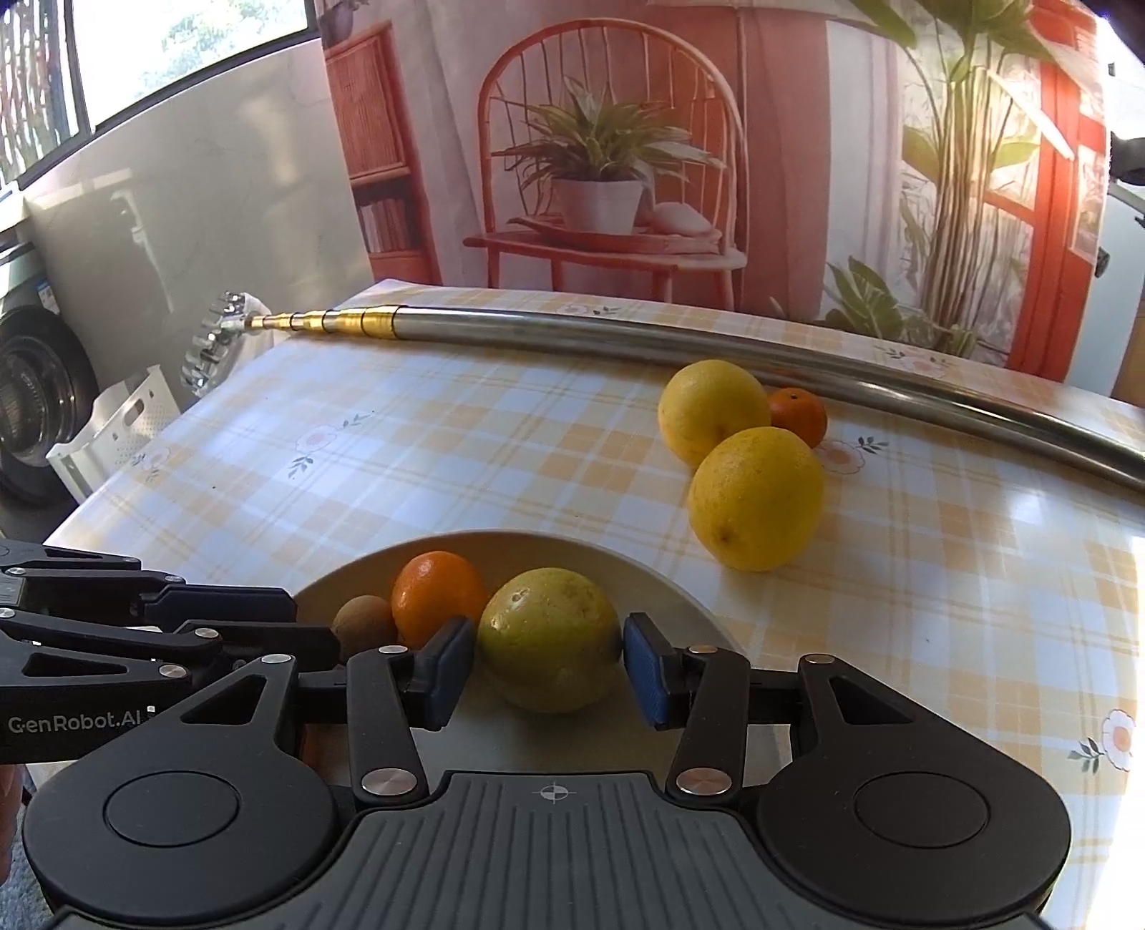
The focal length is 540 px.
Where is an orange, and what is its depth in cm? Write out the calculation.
Pixel: (439, 586)
Edge pixels: (393, 614), (478, 573)
Size in pixels = √((478 - 393)² + (614 - 573)²) = 94 px
Real size ≈ 3.0 cm
Depth = focal length × real size / size in pixels = 540 × 3.0 / 94 = 17.2 cm
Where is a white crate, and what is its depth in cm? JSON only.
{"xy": [137, 408], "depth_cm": 96.0}
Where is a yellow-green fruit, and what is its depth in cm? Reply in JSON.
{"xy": [757, 492], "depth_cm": 20.1}
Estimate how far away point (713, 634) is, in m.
0.166
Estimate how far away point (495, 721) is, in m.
0.171
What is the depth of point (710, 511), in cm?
20.8
